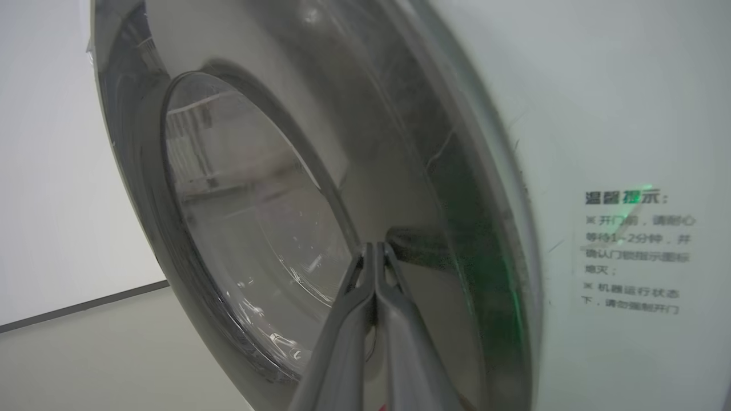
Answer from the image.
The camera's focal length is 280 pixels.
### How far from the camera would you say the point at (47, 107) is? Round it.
81 centimeters, roughly.

